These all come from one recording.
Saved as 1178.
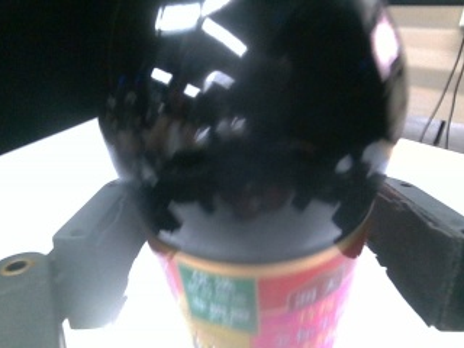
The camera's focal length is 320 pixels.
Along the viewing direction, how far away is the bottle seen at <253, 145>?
Approximately 0.048 meters.
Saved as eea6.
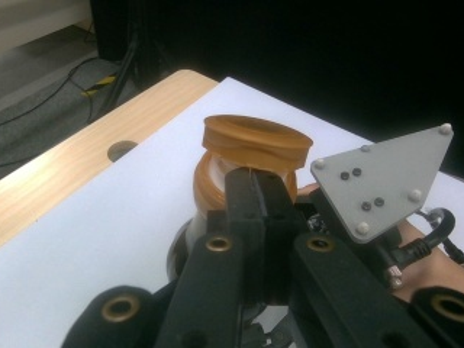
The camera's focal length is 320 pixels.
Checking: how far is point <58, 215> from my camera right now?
Approximately 0.352 meters.
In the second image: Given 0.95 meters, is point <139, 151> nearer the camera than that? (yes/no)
Yes.
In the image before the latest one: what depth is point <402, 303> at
Approximately 0.188 meters.
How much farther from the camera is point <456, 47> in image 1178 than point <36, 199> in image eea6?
0.717 meters.
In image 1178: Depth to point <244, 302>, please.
Approximately 0.066 meters.
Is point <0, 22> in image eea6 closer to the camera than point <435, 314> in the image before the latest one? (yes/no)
No.
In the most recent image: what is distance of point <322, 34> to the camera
Approximately 0.880 meters.
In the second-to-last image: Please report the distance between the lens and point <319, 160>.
Approximately 0.050 meters.
